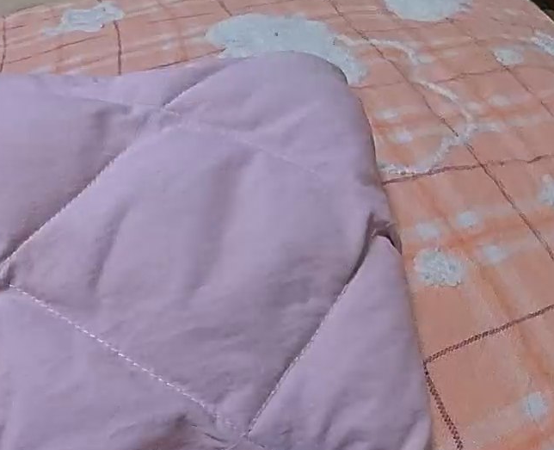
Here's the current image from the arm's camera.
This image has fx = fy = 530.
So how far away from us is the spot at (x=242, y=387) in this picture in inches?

approx. 4.4 inches

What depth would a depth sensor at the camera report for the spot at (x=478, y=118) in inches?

approx. 10.4 inches

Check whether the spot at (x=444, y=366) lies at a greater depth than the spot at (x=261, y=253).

yes

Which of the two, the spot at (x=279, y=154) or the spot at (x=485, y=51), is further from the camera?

the spot at (x=485, y=51)

